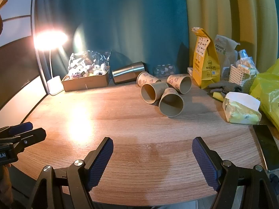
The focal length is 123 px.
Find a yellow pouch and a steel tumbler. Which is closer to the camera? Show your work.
Yellow pouch: pixel (205, 64), depth ≈ 45.2 cm
Steel tumbler: pixel (128, 72), depth ≈ 54.9 cm
Compare the depths: 45.2 < 54.9
Closer: yellow pouch
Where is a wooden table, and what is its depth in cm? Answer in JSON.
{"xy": [124, 126], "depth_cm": 33.7}
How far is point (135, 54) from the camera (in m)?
0.601
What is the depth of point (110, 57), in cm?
59.9
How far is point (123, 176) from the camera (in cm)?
21.3
